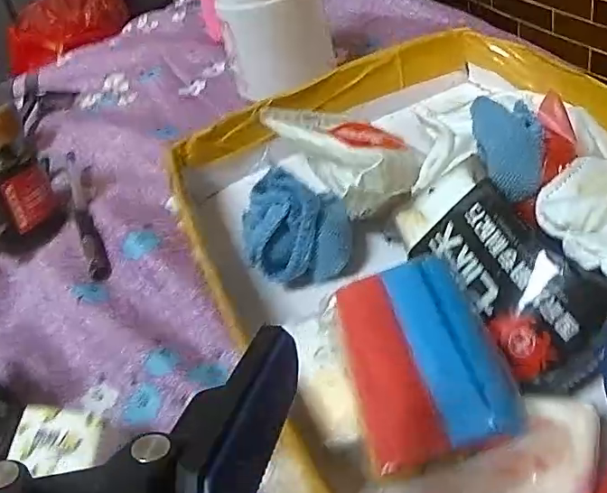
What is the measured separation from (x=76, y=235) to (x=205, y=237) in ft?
0.339

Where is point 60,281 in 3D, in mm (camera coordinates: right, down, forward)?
(-156, 25, 328)

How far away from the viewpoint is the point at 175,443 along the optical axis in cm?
8.7

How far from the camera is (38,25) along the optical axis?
1.118m

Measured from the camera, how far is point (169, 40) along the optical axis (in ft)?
1.930

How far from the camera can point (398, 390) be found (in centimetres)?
18.1

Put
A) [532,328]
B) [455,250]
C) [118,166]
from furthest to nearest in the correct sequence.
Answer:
[118,166] > [455,250] > [532,328]

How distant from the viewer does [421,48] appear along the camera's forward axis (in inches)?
14.04

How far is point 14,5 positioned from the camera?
4.057 ft

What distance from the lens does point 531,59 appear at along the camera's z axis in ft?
1.048

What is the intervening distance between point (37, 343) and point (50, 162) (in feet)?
0.669

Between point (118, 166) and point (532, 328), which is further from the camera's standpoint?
point (118, 166)

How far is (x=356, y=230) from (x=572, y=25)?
2.842ft

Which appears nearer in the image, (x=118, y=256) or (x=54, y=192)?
(x=118, y=256)

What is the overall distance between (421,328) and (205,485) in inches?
5.06

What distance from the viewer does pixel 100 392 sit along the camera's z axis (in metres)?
0.261

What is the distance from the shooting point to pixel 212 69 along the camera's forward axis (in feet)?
1.677

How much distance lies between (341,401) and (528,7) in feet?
3.408

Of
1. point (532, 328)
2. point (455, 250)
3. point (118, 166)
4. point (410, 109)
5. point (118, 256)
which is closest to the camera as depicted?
point (532, 328)

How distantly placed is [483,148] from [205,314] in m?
0.159

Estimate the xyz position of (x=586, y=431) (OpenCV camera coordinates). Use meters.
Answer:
(0.088, 0.063, 0.156)

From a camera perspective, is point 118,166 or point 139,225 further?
point 118,166

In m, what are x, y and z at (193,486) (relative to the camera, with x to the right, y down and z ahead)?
(-0.018, 0.036, 0.079)
